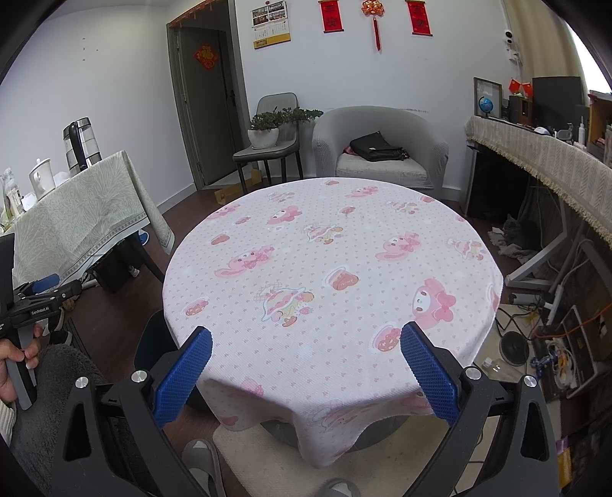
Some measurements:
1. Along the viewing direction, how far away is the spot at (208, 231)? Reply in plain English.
The depth is 389mm.
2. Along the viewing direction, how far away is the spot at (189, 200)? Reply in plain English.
The depth is 2150mm.
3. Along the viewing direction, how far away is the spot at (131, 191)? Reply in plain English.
The depth is 605mm.
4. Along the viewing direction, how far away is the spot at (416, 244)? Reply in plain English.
The depth is 294mm.
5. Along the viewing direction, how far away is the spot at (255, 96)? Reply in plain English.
The depth is 1570mm.
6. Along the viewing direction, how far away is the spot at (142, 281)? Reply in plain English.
The depth is 1148mm.
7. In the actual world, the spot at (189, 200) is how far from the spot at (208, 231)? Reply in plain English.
~2099mm
